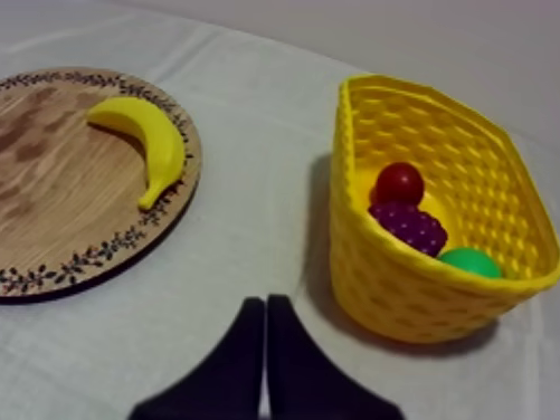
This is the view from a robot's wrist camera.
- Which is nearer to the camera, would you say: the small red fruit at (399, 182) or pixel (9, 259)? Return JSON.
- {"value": "pixel (9, 259)"}
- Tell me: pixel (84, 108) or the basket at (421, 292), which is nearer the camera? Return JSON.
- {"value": "basket at (421, 292)"}
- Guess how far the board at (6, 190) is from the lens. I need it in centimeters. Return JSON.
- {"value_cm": 31.7}
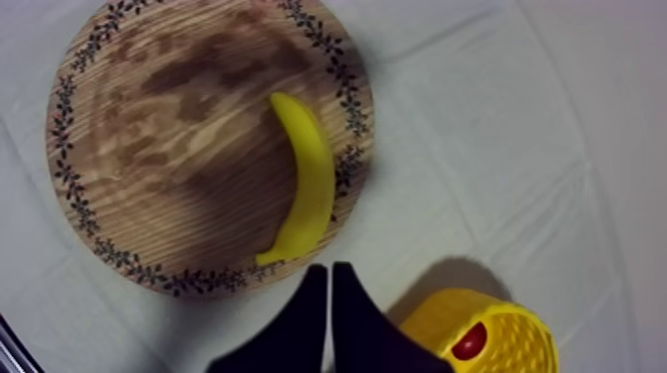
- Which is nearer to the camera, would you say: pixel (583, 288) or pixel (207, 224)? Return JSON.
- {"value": "pixel (207, 224)"}
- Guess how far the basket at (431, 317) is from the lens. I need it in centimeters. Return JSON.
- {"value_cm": 32.6}
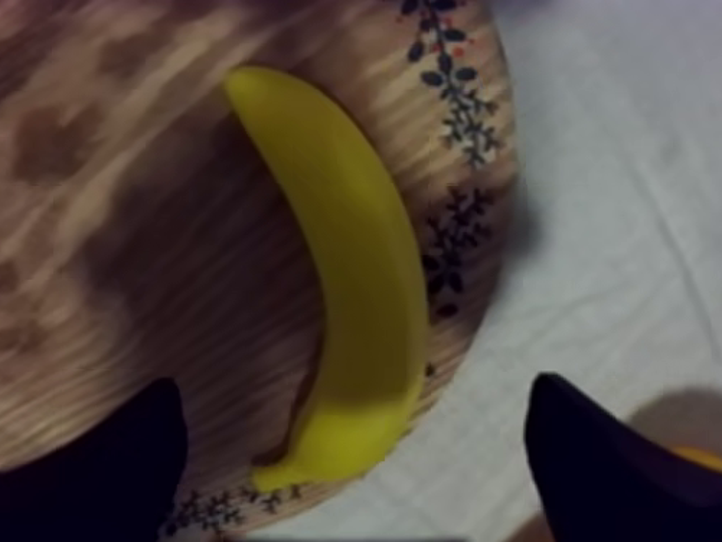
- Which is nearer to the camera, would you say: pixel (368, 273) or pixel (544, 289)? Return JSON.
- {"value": "pixel (368, 273)"}
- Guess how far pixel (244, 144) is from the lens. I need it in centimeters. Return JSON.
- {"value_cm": 17.8}
